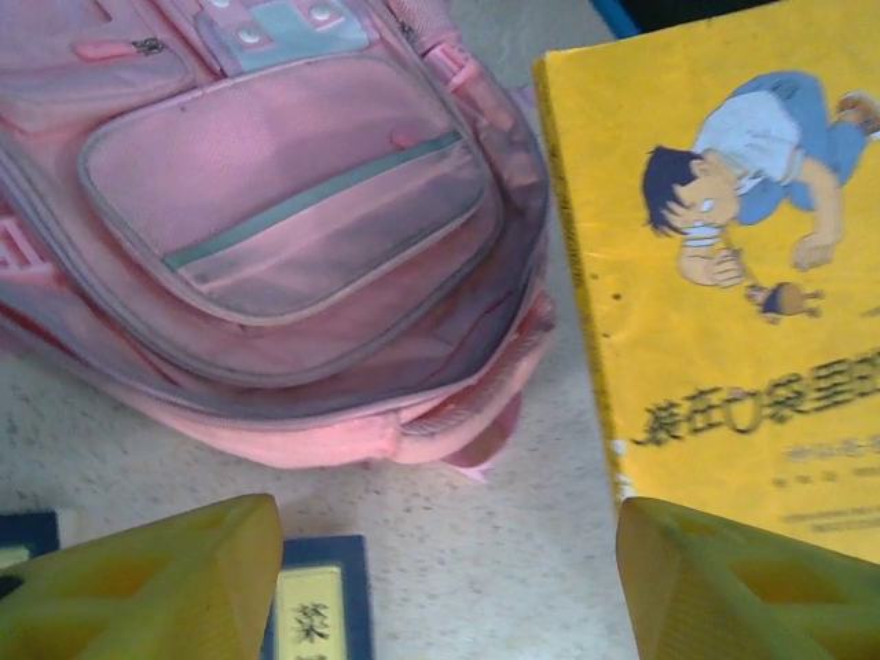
Is it true that the part of the bag at 272,205 is anywhere but the left half of the image?
no
After a pan to centre the bag at 272,205 that stops halfway, on which side of centre does the bag at 272,205 remain, right or left?
left
